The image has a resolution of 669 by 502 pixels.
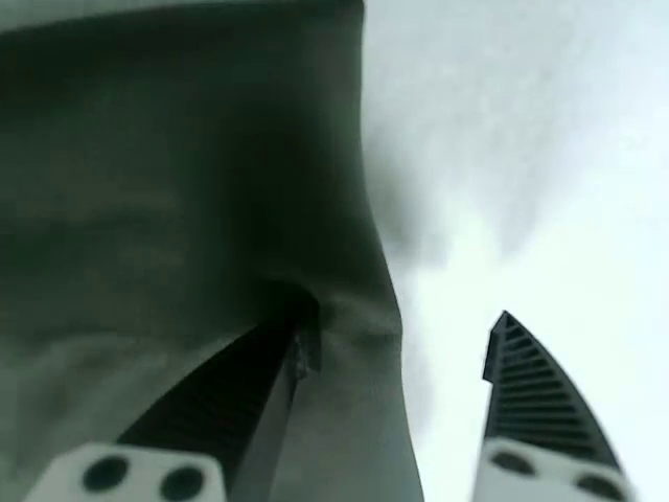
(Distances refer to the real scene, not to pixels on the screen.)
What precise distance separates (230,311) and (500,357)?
0.241 ft

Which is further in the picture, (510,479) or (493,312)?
(493,312)

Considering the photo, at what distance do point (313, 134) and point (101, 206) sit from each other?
0.180ft

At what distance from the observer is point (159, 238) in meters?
0.123

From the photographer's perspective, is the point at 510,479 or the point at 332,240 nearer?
the point at 510,479

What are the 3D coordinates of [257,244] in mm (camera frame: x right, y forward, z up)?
(-23, 126, 2)

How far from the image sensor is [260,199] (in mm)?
120

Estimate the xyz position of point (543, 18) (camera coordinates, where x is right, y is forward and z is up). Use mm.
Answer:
(46, 109, 54)

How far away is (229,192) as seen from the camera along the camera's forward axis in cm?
11.9

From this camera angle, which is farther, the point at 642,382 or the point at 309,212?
the point at 642,382

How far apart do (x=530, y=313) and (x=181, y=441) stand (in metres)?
0.111

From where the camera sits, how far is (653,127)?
0.128 m

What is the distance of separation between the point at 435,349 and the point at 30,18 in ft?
0.435

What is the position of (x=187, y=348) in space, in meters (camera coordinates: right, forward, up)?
(-0.046, 0.137, -0.028)

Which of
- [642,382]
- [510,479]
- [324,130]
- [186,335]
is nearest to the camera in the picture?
[510,479]

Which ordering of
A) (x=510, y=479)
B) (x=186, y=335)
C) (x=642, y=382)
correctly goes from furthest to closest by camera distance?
1. (x=642, y=382)
2. (x=186, y=335)
3. (x=510, y=479)

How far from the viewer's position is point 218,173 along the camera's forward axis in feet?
0.383

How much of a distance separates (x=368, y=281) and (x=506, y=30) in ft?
0.231

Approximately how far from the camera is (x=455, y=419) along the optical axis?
166 millimetres

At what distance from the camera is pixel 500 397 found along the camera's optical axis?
0.302ft

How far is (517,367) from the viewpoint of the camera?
3.98 inches

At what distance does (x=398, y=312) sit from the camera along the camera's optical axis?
13.7cm

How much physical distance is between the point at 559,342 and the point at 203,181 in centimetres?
12.4
